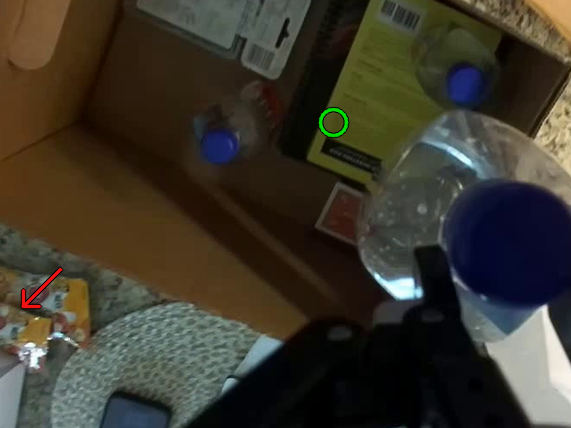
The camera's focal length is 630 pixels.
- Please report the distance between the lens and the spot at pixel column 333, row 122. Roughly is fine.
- 689 mm
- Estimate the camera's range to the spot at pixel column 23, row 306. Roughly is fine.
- 738 mm
